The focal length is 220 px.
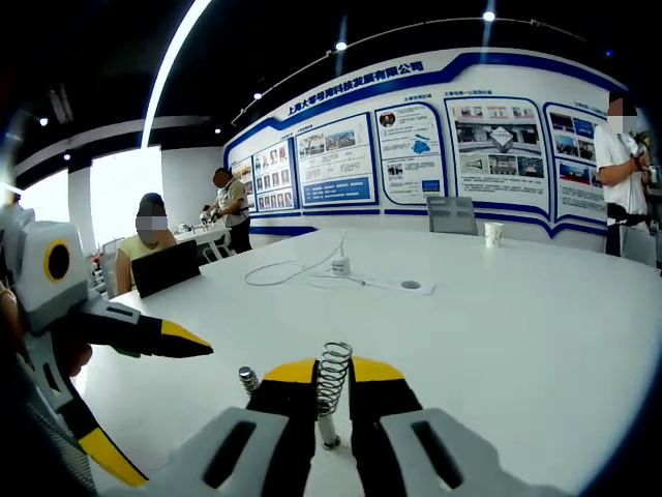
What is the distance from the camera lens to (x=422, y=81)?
1511mm

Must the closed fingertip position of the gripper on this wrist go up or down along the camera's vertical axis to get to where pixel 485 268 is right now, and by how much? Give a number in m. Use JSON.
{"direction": "up", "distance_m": 0.031}

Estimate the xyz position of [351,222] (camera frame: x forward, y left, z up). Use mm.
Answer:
(2596, -196, 412)

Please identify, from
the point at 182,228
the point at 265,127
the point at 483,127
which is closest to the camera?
the point at 483,127

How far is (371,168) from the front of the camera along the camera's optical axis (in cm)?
220.8

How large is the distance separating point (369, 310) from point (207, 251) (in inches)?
87.65

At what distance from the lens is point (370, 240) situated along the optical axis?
2.774 feet

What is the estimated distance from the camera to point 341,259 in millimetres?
495

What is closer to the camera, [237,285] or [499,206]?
[237,285]

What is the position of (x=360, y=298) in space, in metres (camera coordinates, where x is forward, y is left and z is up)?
(0.389, -0.047, -0.077)

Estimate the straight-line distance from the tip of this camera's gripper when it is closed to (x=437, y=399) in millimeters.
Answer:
125

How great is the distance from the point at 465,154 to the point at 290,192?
2398 millimetres

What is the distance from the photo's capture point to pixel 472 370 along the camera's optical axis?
181 millimetres

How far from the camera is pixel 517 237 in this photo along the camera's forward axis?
1470 millimetres

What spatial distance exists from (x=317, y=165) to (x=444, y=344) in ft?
9.036

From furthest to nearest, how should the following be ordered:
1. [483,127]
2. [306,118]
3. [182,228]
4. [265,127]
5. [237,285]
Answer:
[265,127] → [182,228] → [306,118] → [483,127] → [237,285]

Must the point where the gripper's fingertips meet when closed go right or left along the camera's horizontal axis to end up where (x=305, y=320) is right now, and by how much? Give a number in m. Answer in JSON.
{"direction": "left", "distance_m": 0.050}

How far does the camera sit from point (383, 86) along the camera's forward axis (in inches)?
69.80

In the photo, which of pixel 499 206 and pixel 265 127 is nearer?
pixel 499 206

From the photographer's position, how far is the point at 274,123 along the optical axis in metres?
2.881

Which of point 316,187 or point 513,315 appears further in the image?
point 316,187

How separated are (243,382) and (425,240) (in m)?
0.778

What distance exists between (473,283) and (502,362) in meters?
0.242

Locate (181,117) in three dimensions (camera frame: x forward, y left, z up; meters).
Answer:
(2.602, 2.788, 2.523)

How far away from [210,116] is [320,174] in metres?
2.761

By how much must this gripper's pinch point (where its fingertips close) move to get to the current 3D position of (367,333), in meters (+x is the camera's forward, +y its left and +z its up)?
(0.158, -0.041, -0.045)

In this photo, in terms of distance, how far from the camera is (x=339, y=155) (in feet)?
7.858
